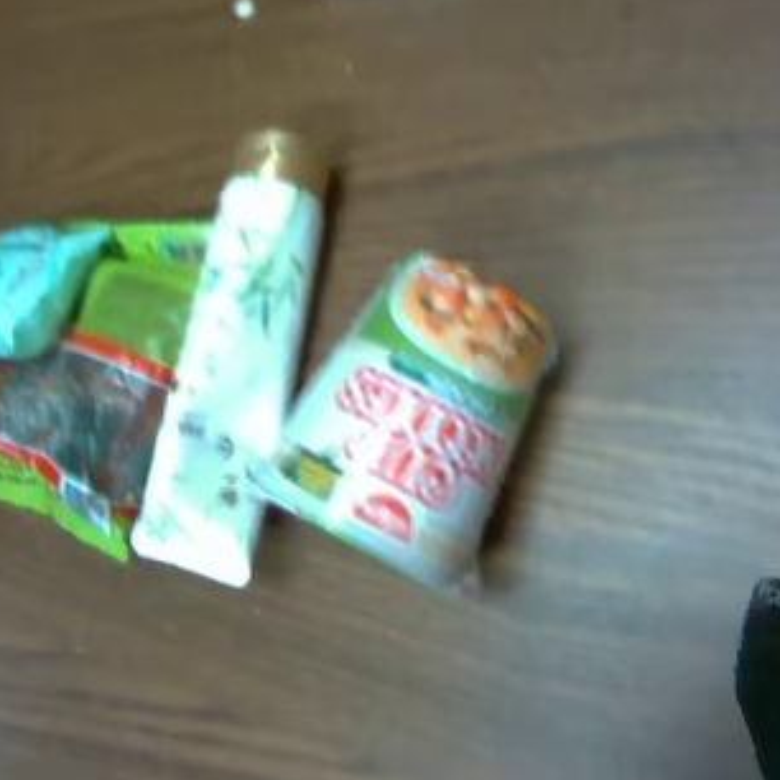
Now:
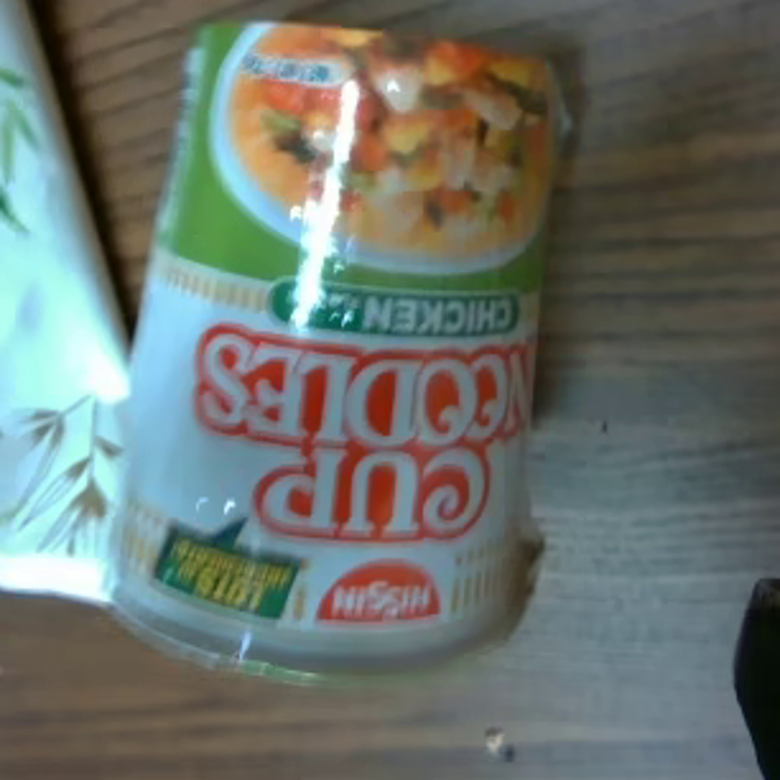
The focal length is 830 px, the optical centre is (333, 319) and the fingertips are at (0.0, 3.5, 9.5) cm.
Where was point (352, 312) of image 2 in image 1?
[423, 376]
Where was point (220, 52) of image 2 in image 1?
[409, 261]
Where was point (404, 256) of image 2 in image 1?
[454, 361]
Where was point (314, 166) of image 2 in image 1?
[430, 312]
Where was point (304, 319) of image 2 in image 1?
[402, 372]
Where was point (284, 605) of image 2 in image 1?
[337, 496]
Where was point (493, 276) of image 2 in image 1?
[492, 392]
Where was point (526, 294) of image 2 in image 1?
[507, 415]
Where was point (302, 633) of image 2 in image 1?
[339, 515]
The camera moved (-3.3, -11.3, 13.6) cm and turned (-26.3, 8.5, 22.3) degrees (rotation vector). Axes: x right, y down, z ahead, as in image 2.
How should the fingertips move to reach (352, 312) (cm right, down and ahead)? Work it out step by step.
Same point in image 1: (423, 376)
Lens distortion: small
With the camera's turn undone = (423, 376) rotated by (26.3, -8.5, -22.3) degrees = (240, -30)
Parallax in y = -30 - 312 = -342 px
Pixels from centre = -30 - 319 = -349 px
Depth = (focal length · move down - pixels from centre · move ahead) / parallax = (830 · (-11.3) - (-349) · 13.6) / (-342) = (-9379 - (-4746.4)) / (-342) = -4632.6 / (-342) = 13.5 cm
Right of the camera = (x - centre x) · depth / focal length = (352 - 333) · 13.5 / 830 = 0.3 cm
Down from the camera = (y - centre y) · depth / focal length = (312 - 319) · 13.5 / 830 = -0.1 cm
Offset = (right, down, depth) - fingertips = (0.3, -0.1, 13.5) - (0.0, 3.5, 9.5) = (0.3, -3.6, 4.0) cm
Between the fingers? no
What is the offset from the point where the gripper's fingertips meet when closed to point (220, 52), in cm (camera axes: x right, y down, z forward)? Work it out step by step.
Same point in image 1: (409, 261)
Lens distortion: small
With the camera's turn undone = (409, 261) rotated by (26.3, -8.5, -22.3) degrees = (174, -160)
Parallax in y = -160 - 52 = -212 px
Pixels from centre = -160 - 319 = -479 px
Depth = (focal length · move down - pixels from centre · move ahead) / parallax = (830 · (-11.3) - (-479) · 13.6) / (-212) = (-9379 - (-6514.4)) / (-212) = -2864.6 / (-212) = 13.5 cm
Right of the camera = (x - centre x) · depth / focal length = (220 - 333) · 13.5 / 830 = -1.8 cm
Down from the camera = (y - centre y) · depth / focal length = (52 - 319) · 13.5 / 830 = -4.3 cm
Offset = (right, down, depth) - fingertips = (-1.8, -4.3, 13.5) - (0.0, 3.5, 9.5) = (-1.8, -7.8, 4.0) cm
Between the fingers? no
